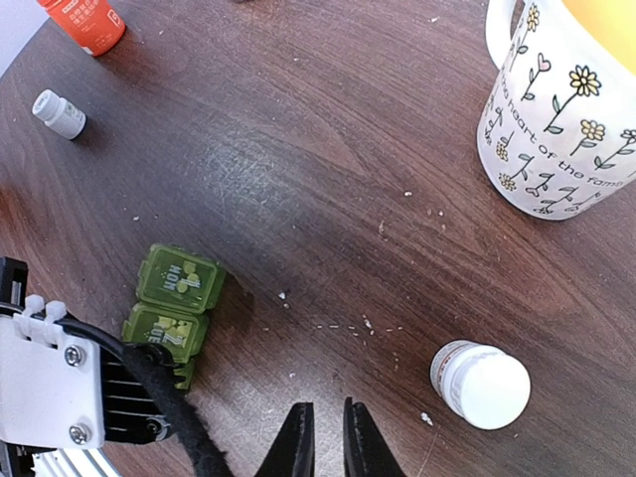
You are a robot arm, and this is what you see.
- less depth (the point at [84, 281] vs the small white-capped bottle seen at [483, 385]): The small white-capped bottle seen at [483, 385]
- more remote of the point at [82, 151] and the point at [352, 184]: The point at [82, 151]
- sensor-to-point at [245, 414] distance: 17 centimetres
